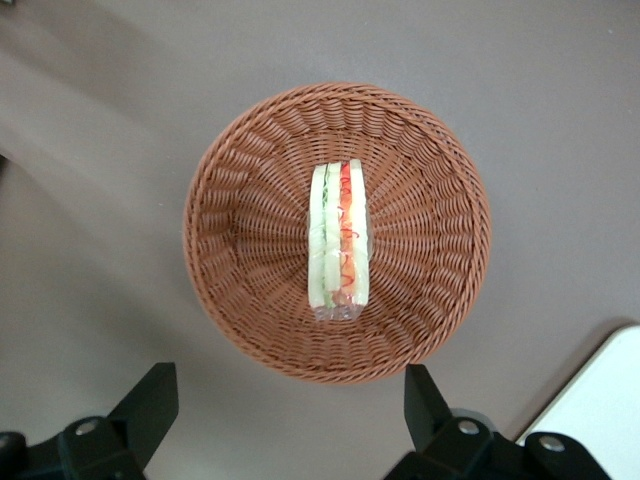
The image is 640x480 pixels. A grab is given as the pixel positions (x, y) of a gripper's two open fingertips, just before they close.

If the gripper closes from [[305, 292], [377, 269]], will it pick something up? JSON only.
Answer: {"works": true}

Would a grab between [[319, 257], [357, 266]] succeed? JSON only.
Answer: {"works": false, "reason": "too_narrow"}

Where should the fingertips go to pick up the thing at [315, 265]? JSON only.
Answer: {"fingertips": [[288, 261], [388, 259]]}

